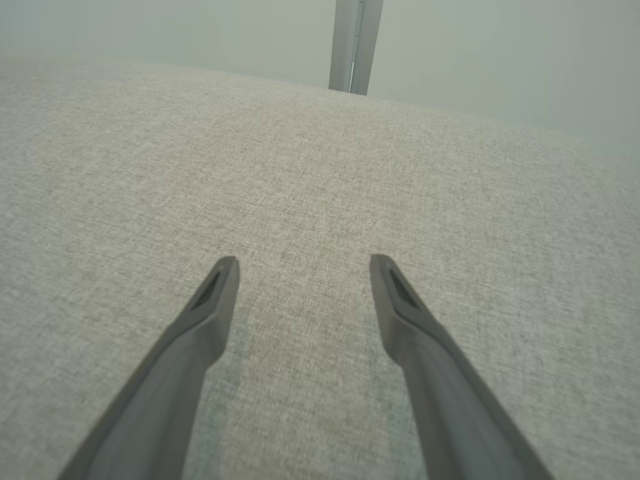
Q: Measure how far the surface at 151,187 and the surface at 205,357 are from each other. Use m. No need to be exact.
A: 0.11 meters
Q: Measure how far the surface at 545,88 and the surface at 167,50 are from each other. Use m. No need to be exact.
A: 0.64 meters
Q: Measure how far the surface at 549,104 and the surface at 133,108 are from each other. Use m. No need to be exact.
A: 0.56 meters
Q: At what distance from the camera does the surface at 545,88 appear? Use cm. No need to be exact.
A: 49 centimeters
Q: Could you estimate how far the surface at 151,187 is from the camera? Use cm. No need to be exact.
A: 16 centimeters
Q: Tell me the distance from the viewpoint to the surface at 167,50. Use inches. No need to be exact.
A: 23 inches
